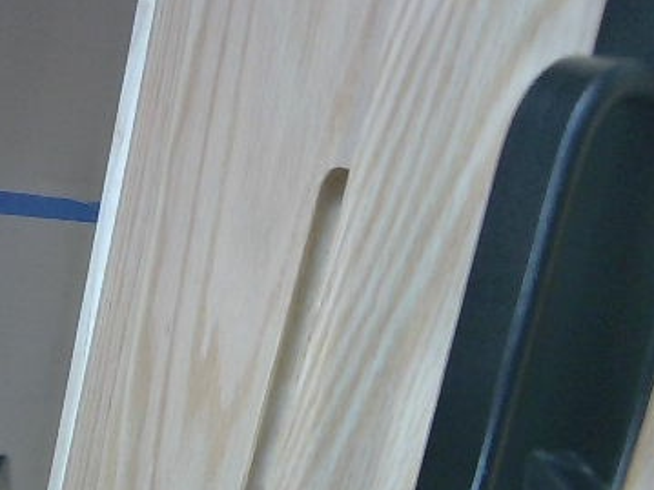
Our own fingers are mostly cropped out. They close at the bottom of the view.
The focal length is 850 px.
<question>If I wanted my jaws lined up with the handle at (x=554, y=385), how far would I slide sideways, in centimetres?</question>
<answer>right: 4.9 cm</answer>
